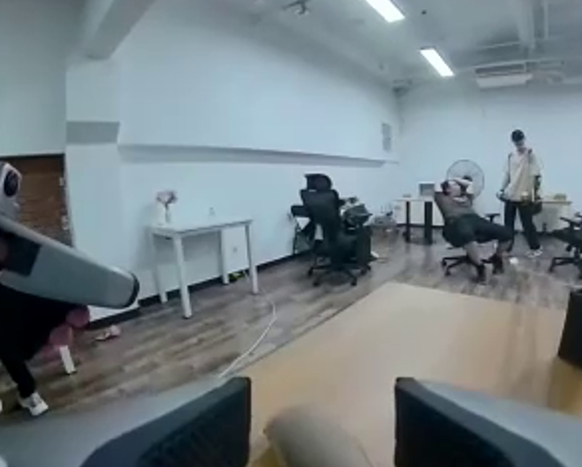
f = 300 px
Q: what is distance of the spot at pixel (x=435, y=274) to the camera
[A] 1.61 m
[B] 3.30 m
A: [B]
Q: How far does the spot at pixel (x=118, y=84) lie from the point of view of this shot?
[A] 2.18 m
[B] 4.80 m
A: [A]
Q: Judge whether the spot at pixel (x=276, y=268) lies more than 6 m away from the camera.
[A] Yes
[B] No
A: [B]
Q: Which object lies further away from the lens, the spot at pixel (x=148, y=242) or the spot at pixel (x=112, y=244)?
[A] the spot at pixel (x=148, y=242)
[B] the spot at pixel (x=112, y=244)
A: [A]
Q: How far into the scene is the spot at pixel (x=62, y=218), counting from the camera?
[A] 0.73 m
[B] 2.28 m
[C] 1.29 m
[D] 0.42 m
A: [B]
Q: How far into the scene is the spot at pixel (x=467, y=140), counting from the camera?
[A] 3.37 m
[B] 5.43 m
A: [B]
